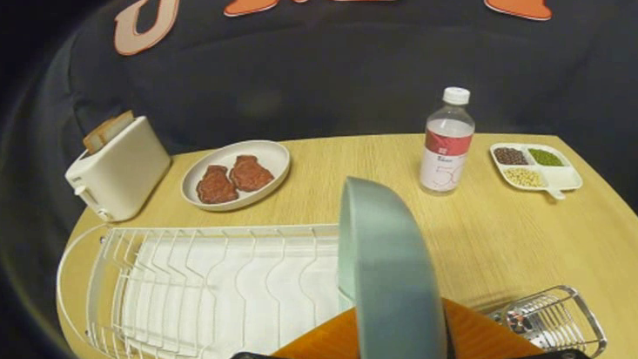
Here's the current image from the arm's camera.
In this picture, how far from the camera is the wooden table located at (x=618, y=247)? Use centimetres.

22.8 centimetres

Work out whether pixel (x=515, y=134) or pixel (x=186, y=335) is the more distant one.

pixel (x=515, y=134)

Please report the distance between the lens and the round dish located at (x=237, y=175). Use centimetres.

49.4 centimetres

Need depth of pixel (x=257, y=128) from the camera. Use centimetres.

66.3 centimetres

